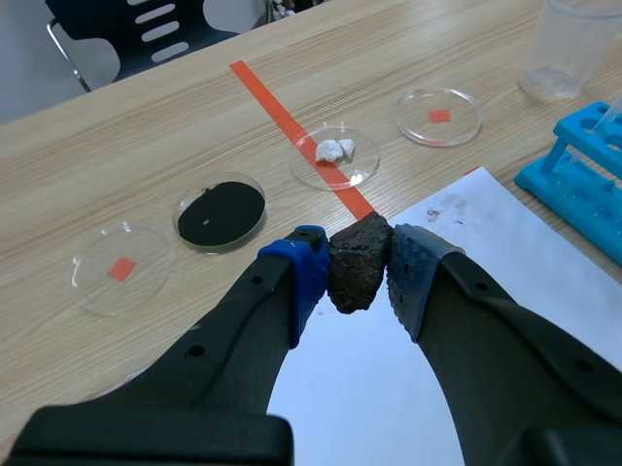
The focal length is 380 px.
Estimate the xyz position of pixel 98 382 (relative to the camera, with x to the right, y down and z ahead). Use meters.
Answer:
(-0.158, 0.104, 0.278)

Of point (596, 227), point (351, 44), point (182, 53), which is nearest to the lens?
point (596, 227)

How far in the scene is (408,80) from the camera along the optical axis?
44.7 centimetres

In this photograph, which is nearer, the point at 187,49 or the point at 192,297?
the point at 192,297

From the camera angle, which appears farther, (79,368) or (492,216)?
(492,216)

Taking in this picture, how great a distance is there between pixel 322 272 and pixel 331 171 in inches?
10.00

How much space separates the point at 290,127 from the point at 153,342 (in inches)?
10.07

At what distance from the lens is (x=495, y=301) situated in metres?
0.092

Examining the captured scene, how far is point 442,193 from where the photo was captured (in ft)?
1.146

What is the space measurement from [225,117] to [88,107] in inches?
7.11

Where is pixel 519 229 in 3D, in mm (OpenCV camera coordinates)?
(174, -9, 322)

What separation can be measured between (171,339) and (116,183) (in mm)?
191

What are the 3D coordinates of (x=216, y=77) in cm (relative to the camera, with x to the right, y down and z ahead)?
(-12.4, -20.6, 47.9)

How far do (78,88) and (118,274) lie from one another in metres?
0.884

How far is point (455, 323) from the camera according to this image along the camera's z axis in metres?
0.104

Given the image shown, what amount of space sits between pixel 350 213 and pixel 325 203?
26mm

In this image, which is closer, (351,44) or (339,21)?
(351,44)

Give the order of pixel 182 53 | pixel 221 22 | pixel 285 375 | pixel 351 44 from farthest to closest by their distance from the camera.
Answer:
pixel 221 22, pixel 182 53, pixel 351 44, pixel 285 375

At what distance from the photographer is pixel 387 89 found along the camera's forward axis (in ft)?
1.443

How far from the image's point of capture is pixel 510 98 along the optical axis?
1.366 ft

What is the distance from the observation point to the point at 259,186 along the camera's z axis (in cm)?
36.9

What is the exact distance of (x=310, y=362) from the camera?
0.274 meters

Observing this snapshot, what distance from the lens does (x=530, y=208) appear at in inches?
13.13
